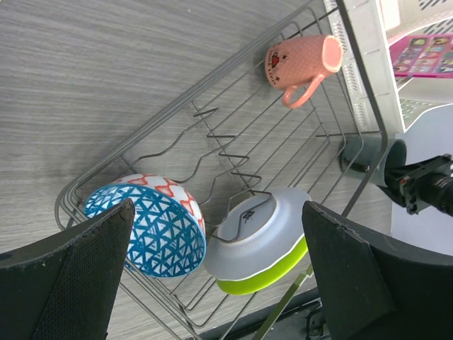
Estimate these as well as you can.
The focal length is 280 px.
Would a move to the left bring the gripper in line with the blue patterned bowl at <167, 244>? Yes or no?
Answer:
Yes.
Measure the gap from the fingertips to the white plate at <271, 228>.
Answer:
Close to 15.5cm.
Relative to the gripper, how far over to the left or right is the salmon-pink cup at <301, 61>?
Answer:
Probably 10.0cm right.
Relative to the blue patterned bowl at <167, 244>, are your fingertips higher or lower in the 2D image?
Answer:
In the 2D image, the fingertips appear higher than the blue patterned bowl at <167, 244>.
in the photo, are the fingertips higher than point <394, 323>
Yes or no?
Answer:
Yes.
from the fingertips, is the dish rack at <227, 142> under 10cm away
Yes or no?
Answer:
No.
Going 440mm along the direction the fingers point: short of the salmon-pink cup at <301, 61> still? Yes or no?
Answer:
No.
